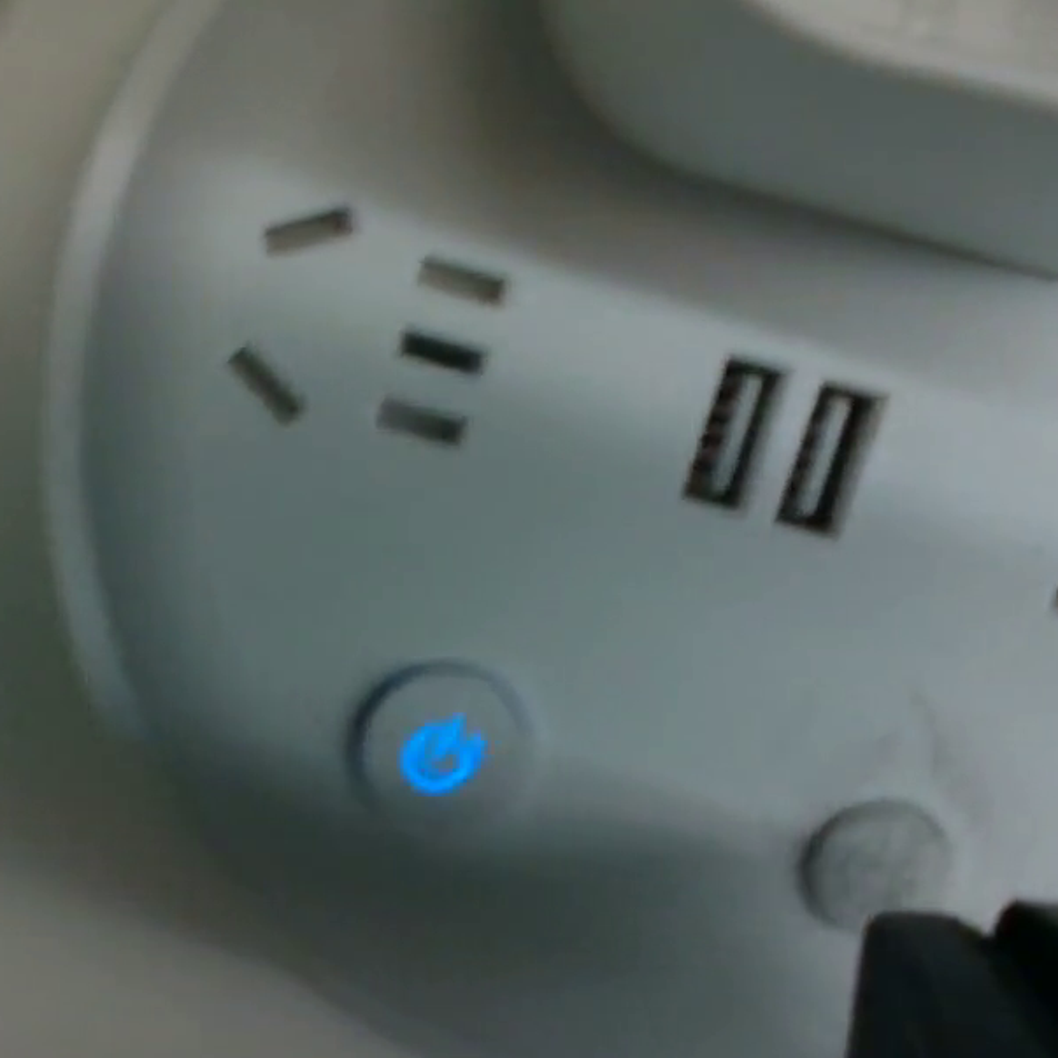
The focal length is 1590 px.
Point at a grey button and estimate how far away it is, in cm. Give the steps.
Pixel: (443, 746)
Edge pixels: (358, 772), (524, 717)
Size in the image = sqrt((524 - 358)**2 + (772 - 717)**2) = 175 px
Physical size ~ 1.8 cm
Depth = focal length * physical size / size in the image = 1590 * 1.8 / 175 = 16.4 cm
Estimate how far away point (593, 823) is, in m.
0.16
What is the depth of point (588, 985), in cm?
17.0
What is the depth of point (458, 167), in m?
0.15
